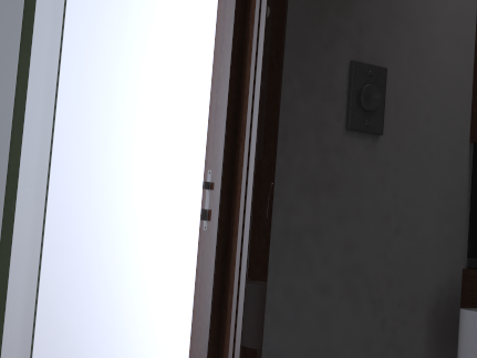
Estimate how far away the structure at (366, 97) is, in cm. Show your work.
Opposite edges: (368, 64), (364, 133)
Actual span ≈ 16.3 cm
Span in the image = sqrt((368 - 364)^2 + (133 - 64)^2) = 69 px
Focal length ≈ 980 px
Distance from the camera = focal length * actual span / span in the image = 980 * 16.3 / 69 = 231.5 cm
